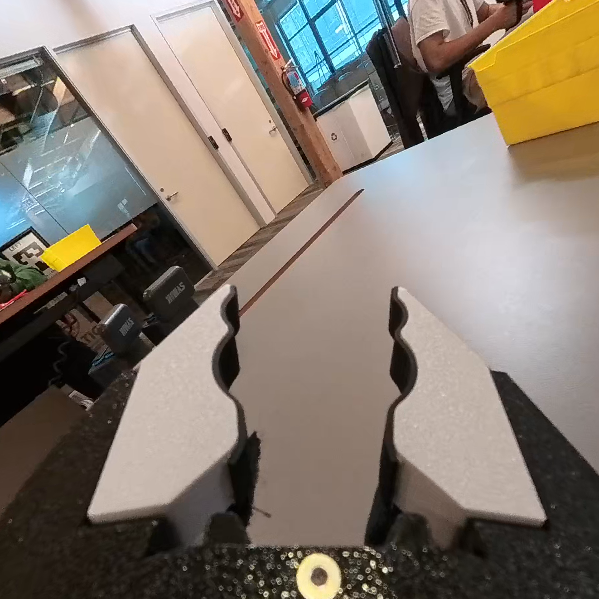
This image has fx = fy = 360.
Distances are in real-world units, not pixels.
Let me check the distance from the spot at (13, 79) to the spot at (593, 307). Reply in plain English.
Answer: The straight-line distance between the spot at (13, 79) and the spot at (593, 307) is 4499 millimetres.
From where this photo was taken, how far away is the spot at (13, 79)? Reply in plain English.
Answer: The distance between the lens and the spot at (13, 79) is 3375 millimetres.
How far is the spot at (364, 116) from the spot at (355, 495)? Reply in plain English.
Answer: The 3D distance between the spot at (364, 116) and the spot at (355, 495) comes to 4840 millimetres.
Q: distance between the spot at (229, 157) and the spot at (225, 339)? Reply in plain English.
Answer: A straight line from the spot at (229, 157) to the spot at (225, 339) would be 4889 millimetres long.
